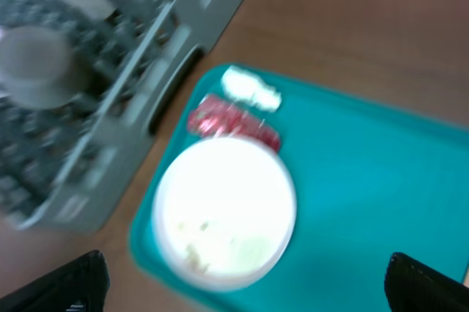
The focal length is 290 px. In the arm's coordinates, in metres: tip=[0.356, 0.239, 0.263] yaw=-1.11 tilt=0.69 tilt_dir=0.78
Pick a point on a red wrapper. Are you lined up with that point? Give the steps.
Red wrapper: at (218, 118)
Where the gripper would land if it went straight down: (302, 237)
Gap right in the image: about -0.105 m
Gap up in the image: about 0.154 m
Image right, in the arm's axes = (cos(yaw), sin(yaw)) = (cos(-1.11), sin(-1.11)) = (0.445, -0.896)
Image up, in the arm's axes = (-sin(yaw), cos(yaw)) = (0.896, 0.445)
Move = gap right * image right + gap up * image up = -0.105 * (0.445, -0.896) + 0.154 * (0.896, 0.445) = (0.091, 0.163) m
Goal = tip + move = (0.356, 0.239) + (0.091, 0.163) = (0.447, 0.402) m
Length of the move = sqrt(0.091^2 + 0.163^2) = 0.187 m
Lined up (within 0.02 m)? 0.187 >= 0.02, so no
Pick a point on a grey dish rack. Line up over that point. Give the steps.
Grey dish rack: at (50, 161)
Where the gripper would land if it went straight down: (302, 237)
Gap right in the image: about -0.347 m
Gap up in the image: about 0.100 m
Image right, in the arm's axes = (cos(yaw), sin(yaw)) = (cos(-1.11), sin(-1.11)) = (0.445, -0.896)
Image up, in the arm's axes = (-sin(yaw), cos(yaw)) = (0.896, 0.445)
Move = gap right * image right + gap up * image up = -0.347 * (0.445, -0.896) + 0.100 * (0.896, 0.445) = (-0.065, 0.355) m
Goal = tip + move = (0.356, 0.239) + (-0.065, 0.355) = (0.291, 0.594) m
Length of the move = sqrt((-0.065)^2 + 0.355^2) = 0.361 m
Lined up before the move (within 0.02 m)? 0.361 >= 0.02, so no
